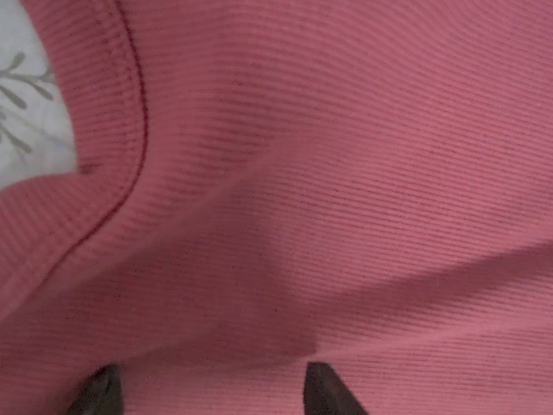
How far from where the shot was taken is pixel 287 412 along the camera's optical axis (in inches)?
4.25

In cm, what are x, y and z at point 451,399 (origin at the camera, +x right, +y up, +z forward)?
(5.2, -5.4, 12.3)

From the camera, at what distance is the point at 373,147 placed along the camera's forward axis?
0.09 meters

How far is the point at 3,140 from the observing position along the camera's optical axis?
73 mm

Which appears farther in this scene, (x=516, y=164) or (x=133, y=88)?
(x=516, y=164)

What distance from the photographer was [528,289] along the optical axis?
11.7cm

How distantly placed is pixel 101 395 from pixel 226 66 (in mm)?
75

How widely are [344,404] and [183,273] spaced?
0.04 metres

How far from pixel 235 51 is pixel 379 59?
0.03 metres

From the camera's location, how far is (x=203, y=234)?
91 millimetres

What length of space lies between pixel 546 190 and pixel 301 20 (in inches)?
3.17

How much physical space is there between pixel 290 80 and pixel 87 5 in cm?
4.8

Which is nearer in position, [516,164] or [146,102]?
[146,102]

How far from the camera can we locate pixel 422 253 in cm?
10.6

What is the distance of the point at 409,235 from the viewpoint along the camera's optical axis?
103 millimetres

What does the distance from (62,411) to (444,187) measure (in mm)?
110

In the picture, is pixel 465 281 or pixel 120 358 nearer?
pixel 120 358

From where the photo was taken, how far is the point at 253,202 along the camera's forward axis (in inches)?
3.61

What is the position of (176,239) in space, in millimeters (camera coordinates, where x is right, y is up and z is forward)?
(-26, -7, 88)

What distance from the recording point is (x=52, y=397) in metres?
0.08

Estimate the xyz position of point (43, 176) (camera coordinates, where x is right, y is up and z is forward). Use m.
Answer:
(-0.056, 0.007, 0.077)
